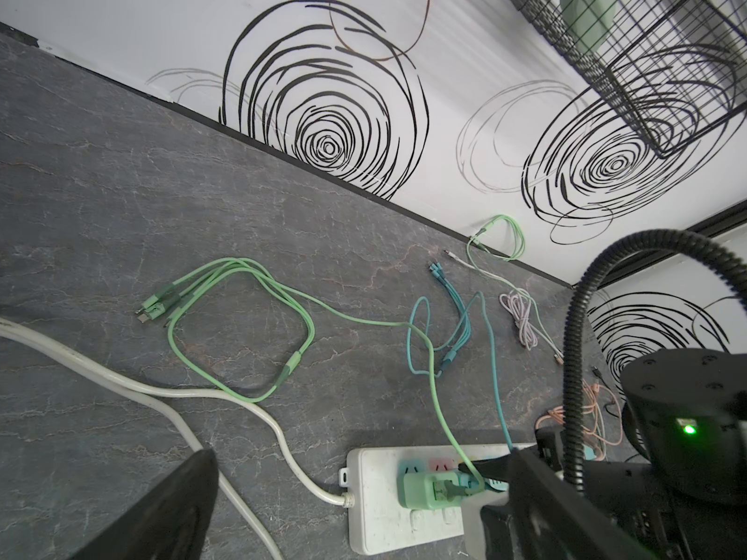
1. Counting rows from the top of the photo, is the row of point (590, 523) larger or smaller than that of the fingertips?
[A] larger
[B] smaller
[A] larger
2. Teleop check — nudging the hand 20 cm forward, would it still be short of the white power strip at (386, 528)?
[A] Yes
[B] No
[B] No
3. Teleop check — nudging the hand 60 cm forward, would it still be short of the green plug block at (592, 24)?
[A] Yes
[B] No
[B] No
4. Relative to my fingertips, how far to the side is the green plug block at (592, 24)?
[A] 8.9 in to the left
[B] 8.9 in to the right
[B] 8.9 in to the right
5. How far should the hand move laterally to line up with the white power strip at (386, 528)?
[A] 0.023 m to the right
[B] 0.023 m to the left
[A] 0.023 m to the right
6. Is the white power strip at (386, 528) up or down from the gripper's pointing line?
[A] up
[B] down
[B] down
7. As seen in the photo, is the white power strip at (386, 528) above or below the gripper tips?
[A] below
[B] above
[A] below
